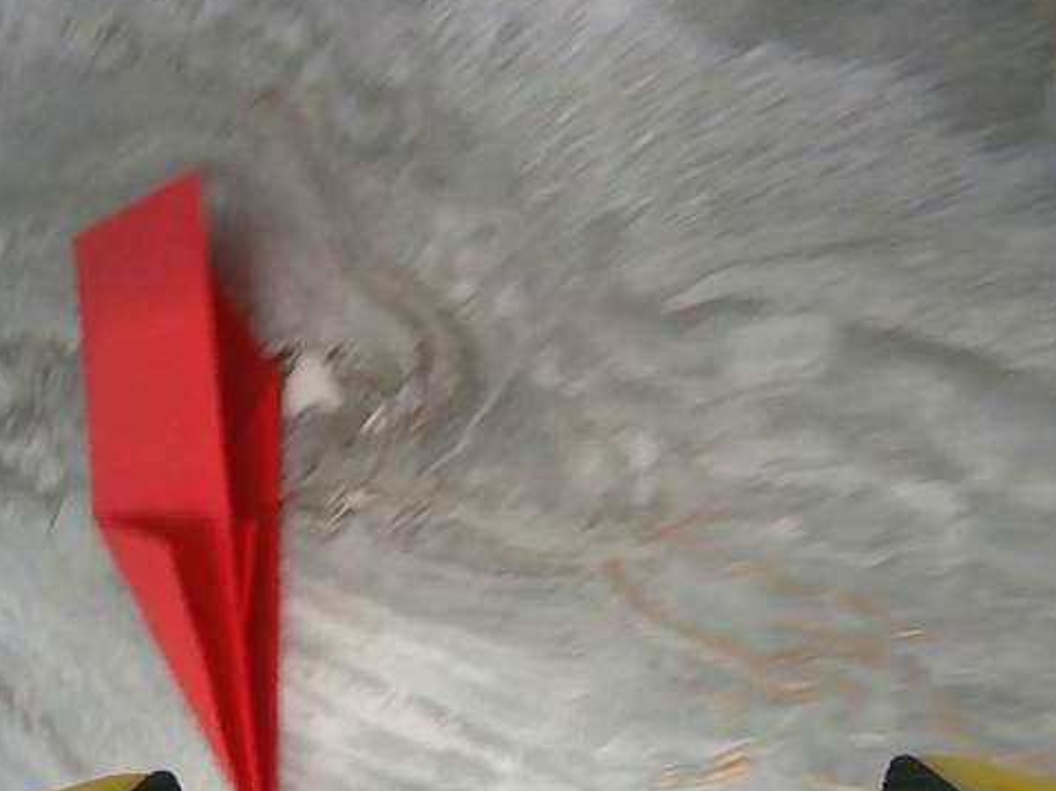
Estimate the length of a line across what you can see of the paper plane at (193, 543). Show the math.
Real size ~ 16.2 cm
Endpoints: (167, 183), (208, 739)
Size in the image = sqrt((208 - 167)**2 + (739 - 183)**2) = 558 px
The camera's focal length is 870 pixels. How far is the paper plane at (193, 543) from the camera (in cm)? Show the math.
Distance from the camera = focal length * real size / size in the image = 870 * 16.2 / 558 = 25.3 cm
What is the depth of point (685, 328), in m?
0.192
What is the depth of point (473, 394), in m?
0.220
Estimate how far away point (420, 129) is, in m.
0.230
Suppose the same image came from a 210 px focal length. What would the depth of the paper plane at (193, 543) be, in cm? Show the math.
Distance from the camera = focal length * real size / size in the image = 210 * 16.2 / 558 = 6.1 cm
